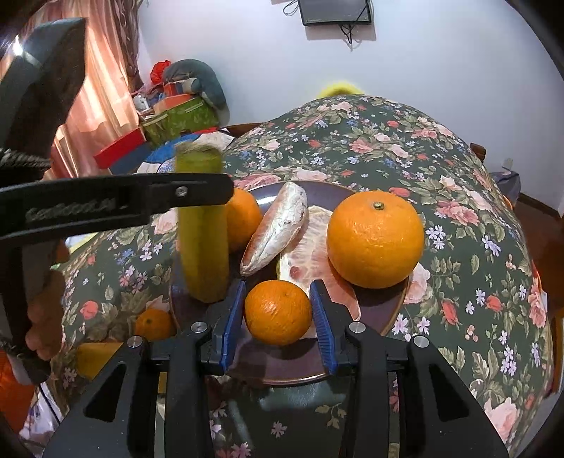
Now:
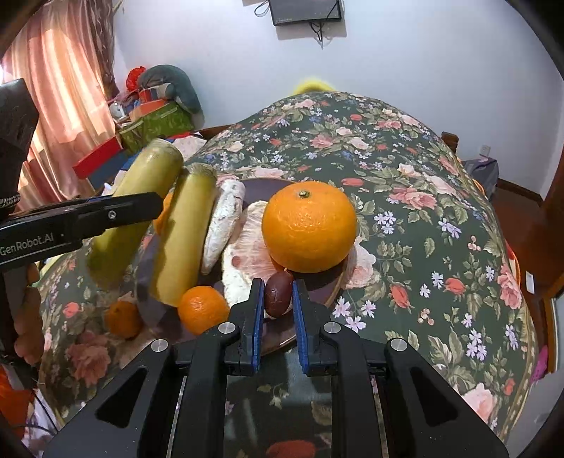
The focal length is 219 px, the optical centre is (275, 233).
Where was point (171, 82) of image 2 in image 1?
[197, 77]
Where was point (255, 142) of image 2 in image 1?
[293, 142]
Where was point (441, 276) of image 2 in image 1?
[483, 293]
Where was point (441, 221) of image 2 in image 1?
[483, 238]
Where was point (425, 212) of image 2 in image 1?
[470, 228]
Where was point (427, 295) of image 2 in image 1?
[471, 312]
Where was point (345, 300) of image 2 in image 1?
[404, 316]
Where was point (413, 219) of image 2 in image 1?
[460, 235]
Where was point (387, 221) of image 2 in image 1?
[437, 236]
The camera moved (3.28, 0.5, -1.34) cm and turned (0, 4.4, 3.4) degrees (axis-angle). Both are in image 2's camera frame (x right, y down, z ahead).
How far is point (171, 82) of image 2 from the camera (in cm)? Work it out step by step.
Match in image 1: (197, 77)
Lens distortion: too large to triangulate
Depth by eye: about 117.1 cm
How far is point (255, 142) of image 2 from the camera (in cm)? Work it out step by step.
Match in image 1: (293, 142)
Lens distortion: too large to triangulate
Depth by eye: about 38.9 cm
